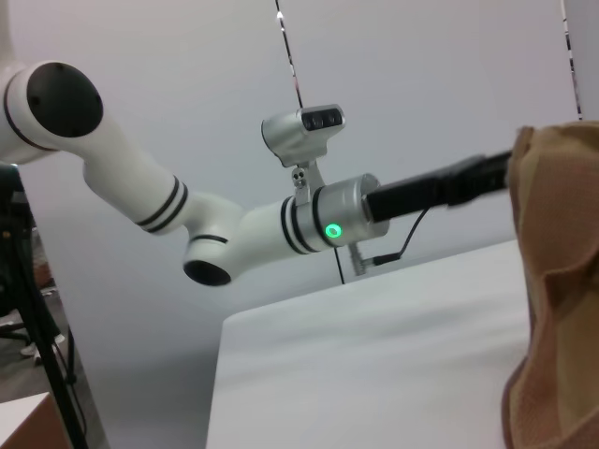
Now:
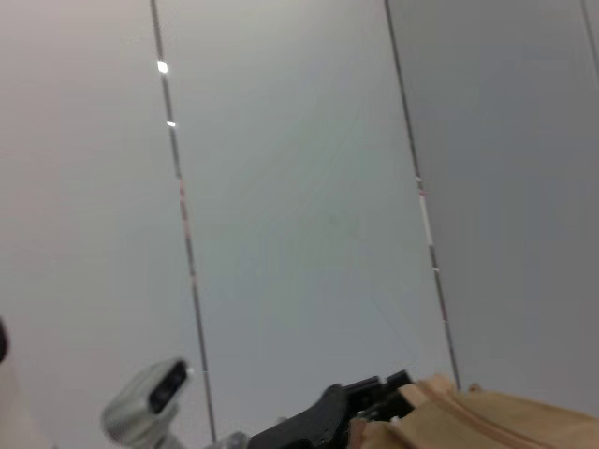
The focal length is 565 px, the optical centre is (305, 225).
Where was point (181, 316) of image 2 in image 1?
[279, 95]
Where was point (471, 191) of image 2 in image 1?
out of view
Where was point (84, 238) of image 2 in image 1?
[170, 19]
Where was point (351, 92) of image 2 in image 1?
out of view
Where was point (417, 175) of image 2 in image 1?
out of view
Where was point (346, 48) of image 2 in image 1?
out of view
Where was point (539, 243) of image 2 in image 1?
out of view
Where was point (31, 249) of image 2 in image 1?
[120, 36]
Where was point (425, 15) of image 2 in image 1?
out of view
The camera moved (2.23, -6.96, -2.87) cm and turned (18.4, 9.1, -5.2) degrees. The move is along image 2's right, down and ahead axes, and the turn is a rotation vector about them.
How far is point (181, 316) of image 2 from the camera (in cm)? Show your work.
Same point in image 1: (279, 95)
Lens distortion: small
With the camera's turn undone = (279, 95) rotated by (-18.4, -9.1, 5.2) degrees = (192, 272)
Shift in y = 272 - 316 = -44 px
Pixels from centre = 272 - 225 = 47 px
Depth = (focal length * move down - pixels from centre * move ahead) / shift = (565 * (-6.96) - 47 * (-2.87)) / (-44) = (-3932.4 - (-134.89)) / (-44) = -3797.51 / (-44) = 86.3 cm
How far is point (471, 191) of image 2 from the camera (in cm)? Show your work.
Same point in image 1: out of view, so can't triangulate
Depth ≈ 95.8 cm
